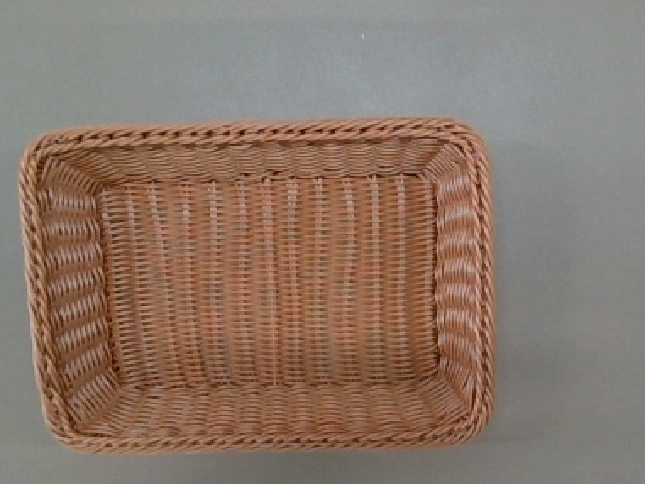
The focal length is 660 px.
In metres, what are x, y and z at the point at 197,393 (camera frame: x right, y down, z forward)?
(-0.105, 0.128, 0.550)

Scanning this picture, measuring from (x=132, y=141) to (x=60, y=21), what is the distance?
13.8 centimetres

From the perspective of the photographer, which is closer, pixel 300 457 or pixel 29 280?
pixel 29 280

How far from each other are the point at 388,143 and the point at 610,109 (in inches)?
7.51

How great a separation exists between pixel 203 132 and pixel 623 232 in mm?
345

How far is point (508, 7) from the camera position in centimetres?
52.7

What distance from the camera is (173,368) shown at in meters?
0.56

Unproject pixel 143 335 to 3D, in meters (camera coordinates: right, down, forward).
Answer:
(-0.150, 0.080, 0.557)

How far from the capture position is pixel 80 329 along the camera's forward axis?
0.53 metres

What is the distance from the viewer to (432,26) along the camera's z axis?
0.53 meters

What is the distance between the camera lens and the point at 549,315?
0.54m

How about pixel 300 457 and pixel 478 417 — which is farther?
pixel 300 457

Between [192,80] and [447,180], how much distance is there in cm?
22.1

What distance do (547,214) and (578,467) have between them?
8.76 inches

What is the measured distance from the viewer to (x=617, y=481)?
54.4cm

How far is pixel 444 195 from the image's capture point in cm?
52.6

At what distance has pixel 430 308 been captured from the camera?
1.781ft

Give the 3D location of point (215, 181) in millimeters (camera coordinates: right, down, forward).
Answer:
(-86, -48, 545)

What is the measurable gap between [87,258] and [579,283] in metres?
0.41

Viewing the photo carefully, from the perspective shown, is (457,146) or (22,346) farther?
(22,346)

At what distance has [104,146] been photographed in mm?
495
